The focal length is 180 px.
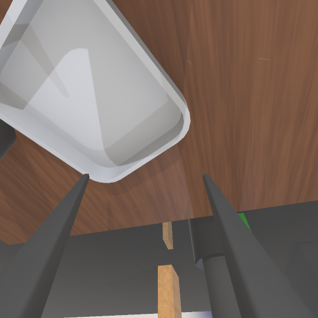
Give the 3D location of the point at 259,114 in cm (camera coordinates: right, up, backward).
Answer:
(9.1, 4.1, -17.2)

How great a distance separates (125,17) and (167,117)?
80mm

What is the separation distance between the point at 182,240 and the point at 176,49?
183.1 cm

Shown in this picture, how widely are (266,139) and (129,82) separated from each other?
14.5 centimetres

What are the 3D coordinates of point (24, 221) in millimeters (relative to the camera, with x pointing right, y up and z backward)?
(-212, -99, -283)

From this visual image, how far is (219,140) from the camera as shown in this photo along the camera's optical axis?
0.190 metres

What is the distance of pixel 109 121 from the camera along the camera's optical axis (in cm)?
17.1

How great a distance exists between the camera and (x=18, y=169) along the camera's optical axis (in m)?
0.212

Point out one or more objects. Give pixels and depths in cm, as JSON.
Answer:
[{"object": "tray", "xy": [82, 86], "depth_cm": 15.1}]

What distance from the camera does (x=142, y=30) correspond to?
13.0 cm

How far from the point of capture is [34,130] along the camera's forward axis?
162 millimetres

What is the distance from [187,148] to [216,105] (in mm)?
52

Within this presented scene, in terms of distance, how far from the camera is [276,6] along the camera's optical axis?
0.406 feet

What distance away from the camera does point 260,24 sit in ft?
0.425

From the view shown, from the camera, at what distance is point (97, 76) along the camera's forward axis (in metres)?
0.146
